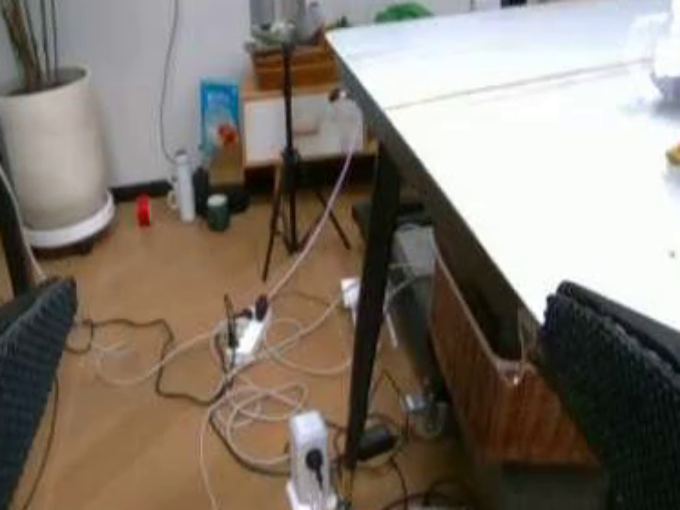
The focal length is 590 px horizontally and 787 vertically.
Looking at this photo, what's the depth of point (x=602, y=73)?
A: 0.34 meters
B: 0.67 meters
Answer: B
Estimate depth: point (x=276, y=330).
A: 7.19 meters
B: 3.63 meters
C: 1.83 meters
Answer: C
Judging by depth only, is point (x=130, y=316) nearer to the viewer than point (x=168, y=255)?
A: No
B: Yes
Answer: B
How far back from the lens is point (x=4, y=228)?
A: 0.73 meters
B: 1.48 meters
Answer: B
Camera distance of point (x=155, y=237)?
A: 2.35 meters
B: 3.60 meters
Answer: A
Determine the distance from point (x=281, y=184) to point (x=130, y=316).
A: 0.75 meters
B: 1.53 meters
Answer: A
